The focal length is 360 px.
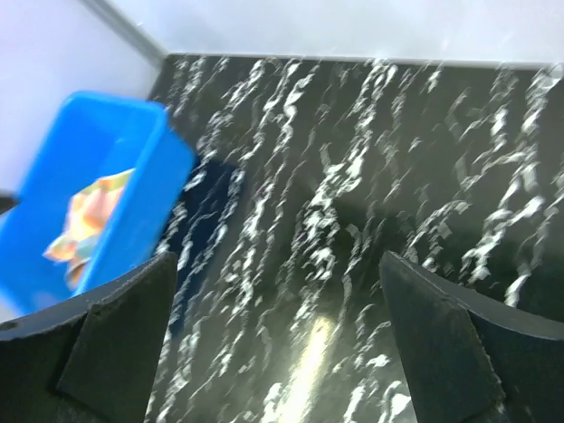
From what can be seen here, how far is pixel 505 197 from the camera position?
1.363ft

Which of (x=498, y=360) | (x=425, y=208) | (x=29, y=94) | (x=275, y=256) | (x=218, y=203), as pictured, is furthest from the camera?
(x=29, y=94)

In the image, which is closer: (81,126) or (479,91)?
(479,91)

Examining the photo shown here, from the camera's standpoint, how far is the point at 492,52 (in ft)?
1.506

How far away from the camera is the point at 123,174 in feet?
2.384

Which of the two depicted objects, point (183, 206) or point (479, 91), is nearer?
point (479, 91)

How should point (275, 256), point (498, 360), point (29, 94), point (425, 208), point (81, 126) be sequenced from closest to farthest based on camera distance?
point (498, 360)
point (425, 208)
point (275, 256)
point (29, 94)
point (81, 126)

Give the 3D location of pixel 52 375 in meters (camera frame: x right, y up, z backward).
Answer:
(-0.045, -0.032, -0.068)

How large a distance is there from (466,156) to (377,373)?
0.956 ft

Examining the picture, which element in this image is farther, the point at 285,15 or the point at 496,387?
the point at 285,15

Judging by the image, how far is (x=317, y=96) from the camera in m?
0.585

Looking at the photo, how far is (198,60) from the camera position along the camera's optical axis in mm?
755

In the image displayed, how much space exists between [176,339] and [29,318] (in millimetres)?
519

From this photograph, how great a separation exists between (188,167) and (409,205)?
39.2 cm

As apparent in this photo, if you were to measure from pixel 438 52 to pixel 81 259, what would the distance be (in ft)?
2.270

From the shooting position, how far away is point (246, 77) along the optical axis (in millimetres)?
673

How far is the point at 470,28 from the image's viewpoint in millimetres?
436

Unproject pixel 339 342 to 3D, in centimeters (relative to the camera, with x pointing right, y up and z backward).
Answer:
(7.3, -16.6, -44.6)

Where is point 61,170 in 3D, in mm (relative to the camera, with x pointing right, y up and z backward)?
(-443, 82, -706)

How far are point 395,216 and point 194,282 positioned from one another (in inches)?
13.02

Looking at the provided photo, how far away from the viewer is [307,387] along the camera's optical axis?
0.447 metres

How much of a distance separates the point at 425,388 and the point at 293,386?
1.285 feet

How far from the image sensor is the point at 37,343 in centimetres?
6.4
